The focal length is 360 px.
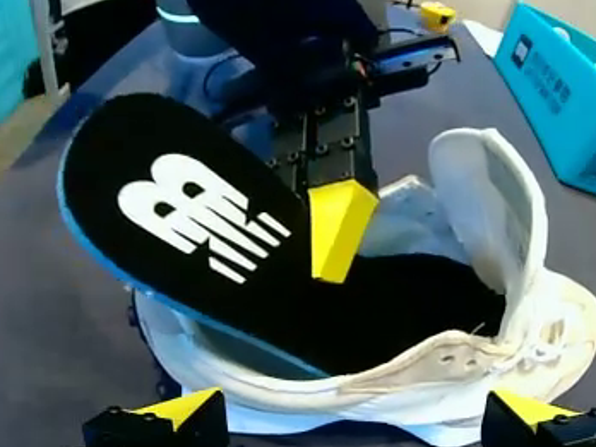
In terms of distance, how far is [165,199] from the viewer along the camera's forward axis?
9.1 cm

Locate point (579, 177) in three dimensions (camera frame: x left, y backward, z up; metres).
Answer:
(-0.334, -0.336, 0.067)

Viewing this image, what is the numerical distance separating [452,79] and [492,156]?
453 mm

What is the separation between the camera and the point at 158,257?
8.6cm

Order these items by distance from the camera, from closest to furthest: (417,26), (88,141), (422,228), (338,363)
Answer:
(88,141), (338,363), (422,228), (417,26)

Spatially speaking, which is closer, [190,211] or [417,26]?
[190,211]

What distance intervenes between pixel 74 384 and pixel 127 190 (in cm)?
18.7

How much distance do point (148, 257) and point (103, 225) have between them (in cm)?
1.4

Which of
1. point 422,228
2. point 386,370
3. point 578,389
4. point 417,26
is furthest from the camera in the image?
point 417,26

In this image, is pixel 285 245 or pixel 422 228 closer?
pixel 285 245

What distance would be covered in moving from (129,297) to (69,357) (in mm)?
63

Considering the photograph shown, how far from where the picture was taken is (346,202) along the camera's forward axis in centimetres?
13.4

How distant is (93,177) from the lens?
0.251 ft

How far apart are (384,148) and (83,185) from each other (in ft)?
1.033

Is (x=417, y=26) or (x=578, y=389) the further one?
(x=417, y=26)

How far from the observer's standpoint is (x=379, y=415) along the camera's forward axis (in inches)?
5.19

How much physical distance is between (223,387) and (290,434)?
0.274 feet

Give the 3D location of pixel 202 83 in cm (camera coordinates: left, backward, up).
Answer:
(12.2, -41.7, 17.5)

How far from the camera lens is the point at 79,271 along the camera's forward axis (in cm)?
24.2

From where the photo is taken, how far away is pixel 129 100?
3.48 inches

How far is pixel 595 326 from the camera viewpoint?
0.168m

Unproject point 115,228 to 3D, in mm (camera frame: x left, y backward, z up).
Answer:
(44, -78, 0)

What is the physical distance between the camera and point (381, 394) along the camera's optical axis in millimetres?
118
